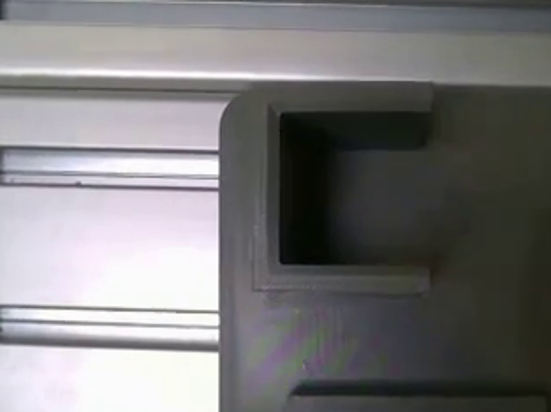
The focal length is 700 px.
Q1. From the camera, how far is the point at (87, 400)? Roughly is fine. Write numbers in words.
A1. One hundred seventy-six millimetres

Q2. From the camera, how far is the point at (4, 331)? Roughly is fine. Write numbers in words.
A2. One hundred eighty-two millimetres

Q3. From the camera, how far is the point at (483, 384)? Roughly is fine. Write numbers in words.
A3. One hundred fifty-six millimetres

Q4. From the camera, how far is the point at (66, 279)? Roughly is fine. Write numbers in words.
A4. One hundred seventy-nine millimetres

Q5. From the camera, how far is the point at (521, 296)? Roughly is fine. Write numbers in words.
A5. One hundred fifty-seven millimetres

Q6. From the camera, how far is the point at (495, 354)? Roughly is fine. Write numbers in words.
A6. One hundred fifty-six millimetres

